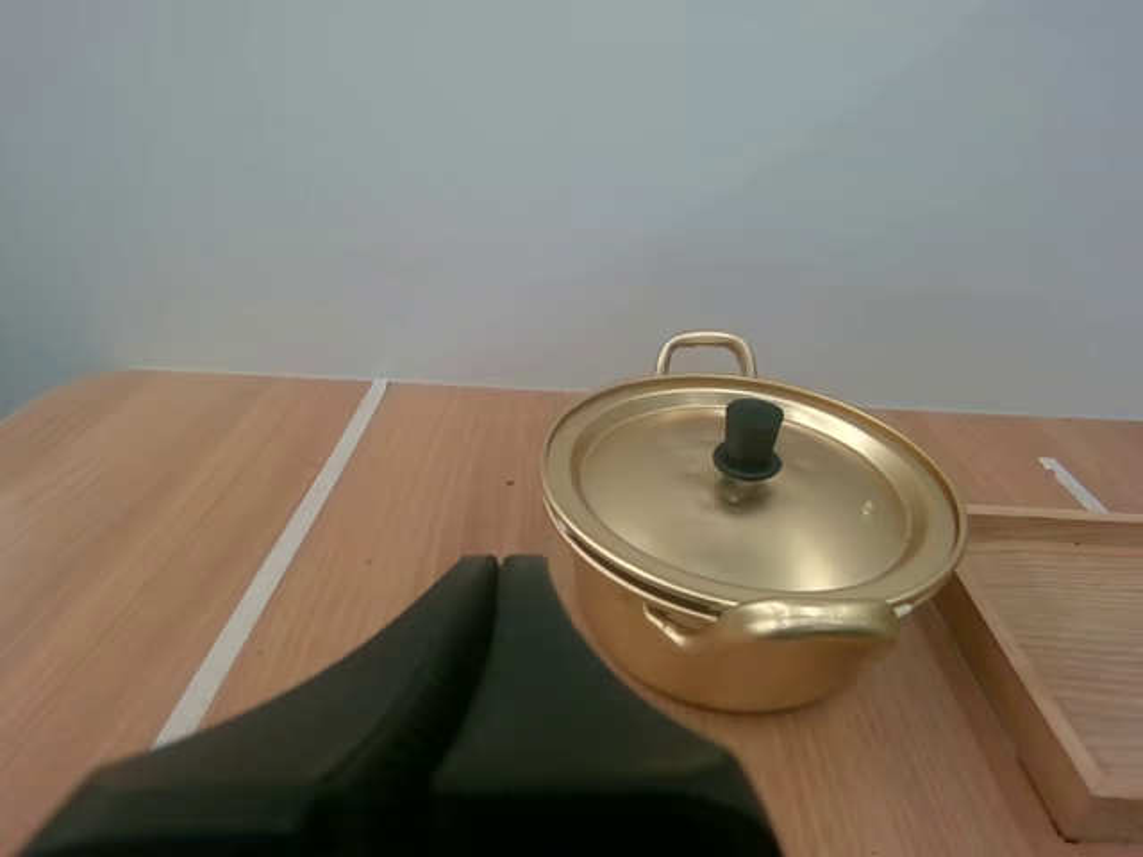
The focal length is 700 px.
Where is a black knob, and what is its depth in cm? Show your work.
Position in the image: (750, 440)
Endpoints: (746, 481), (749, 399)
Size in pixels = sqrt((749 - 746)^2 + (481 - 399)^2) = 82 px
True size: about 3.4 cm
Depth = focal length * true size / size in pixels = 700 * 3.4 / 82 = 29.0 cm
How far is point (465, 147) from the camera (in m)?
0.420
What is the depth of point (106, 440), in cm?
41.6
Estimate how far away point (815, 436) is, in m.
0.327
